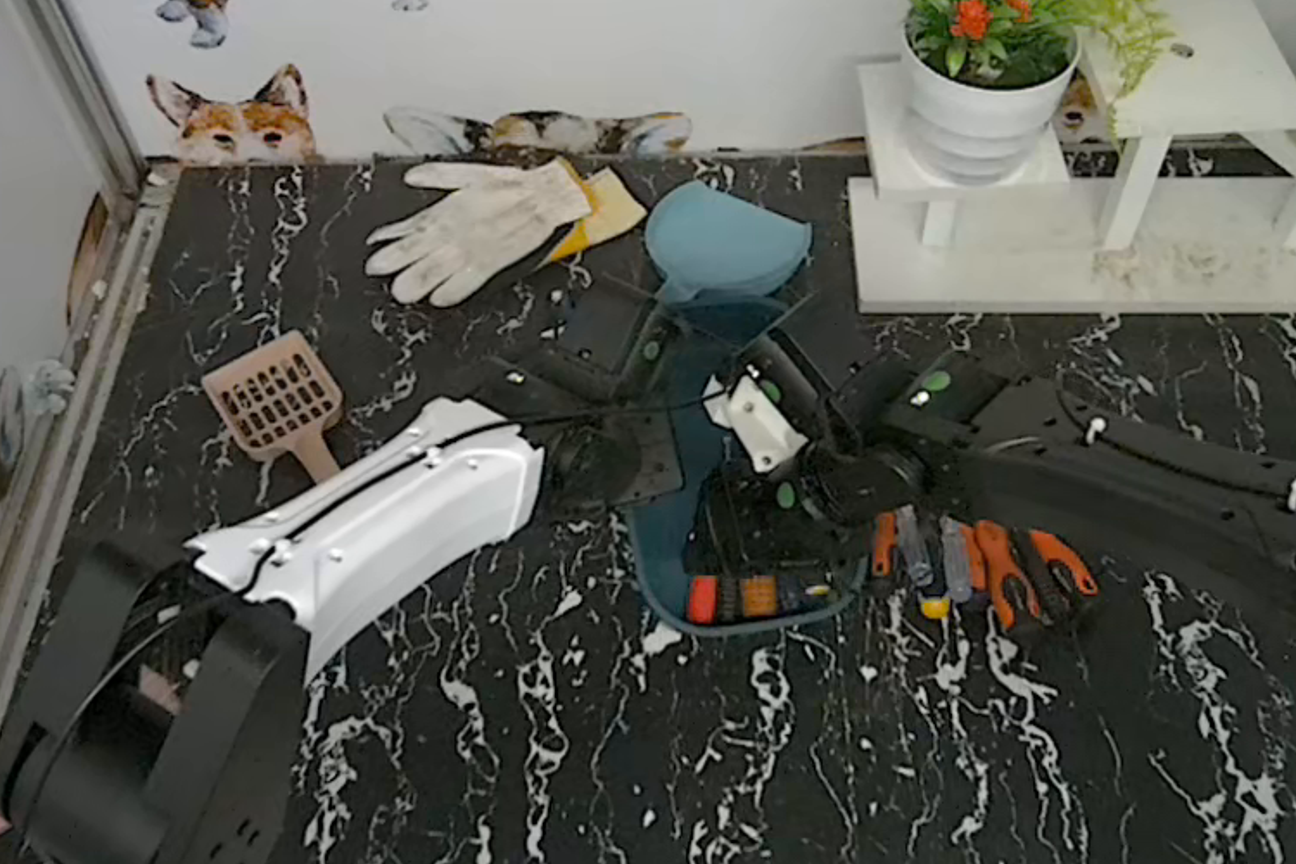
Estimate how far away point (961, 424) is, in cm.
63.6
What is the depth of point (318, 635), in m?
0.50
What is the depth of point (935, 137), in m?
0.96
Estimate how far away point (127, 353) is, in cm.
111.0
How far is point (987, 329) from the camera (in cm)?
111.5
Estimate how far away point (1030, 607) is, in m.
0.92
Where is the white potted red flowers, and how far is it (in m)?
(985, 49), 0.888 m
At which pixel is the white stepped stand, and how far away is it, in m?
(1182, 173), 1.239 m
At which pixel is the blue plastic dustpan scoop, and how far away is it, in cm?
(702, 242), 117.8 cm
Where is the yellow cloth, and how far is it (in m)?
(610, 209), 1.186 m
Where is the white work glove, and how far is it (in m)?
(484, 220), 1.170 m
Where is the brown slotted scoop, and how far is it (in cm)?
(282, 396), 107.2 cm
